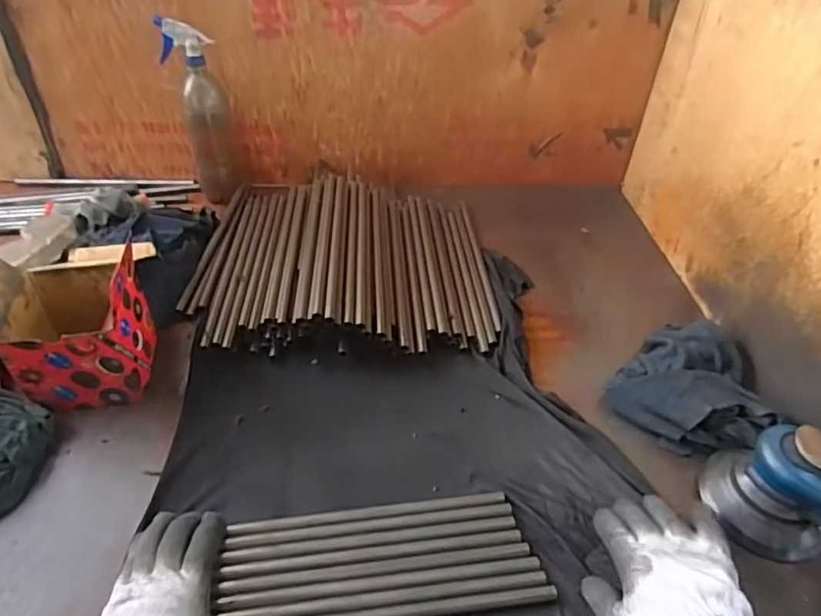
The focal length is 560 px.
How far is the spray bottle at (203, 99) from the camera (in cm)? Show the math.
Edge pixels: (175, 19), (225, 204)
Real size ≈ 32.8 cm
Size in the image = sqrt((225 - 175)^2 + (204 - 19)^2) = 192 px
Depth = focal length * real size / size in the image = 560 * 32.8 / 192 = 95.7 cm
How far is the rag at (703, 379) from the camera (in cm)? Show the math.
Edge pixels: (646, 338), (754, 445)
Real size ≈ 18.3 cm
Size in the image = sqrt((754 - 646)^2 + (445 - 338)^2) = 152 px
Depth = focal length * real size / size in the image = 560 * 18.3 / 152 = 67.4 cm
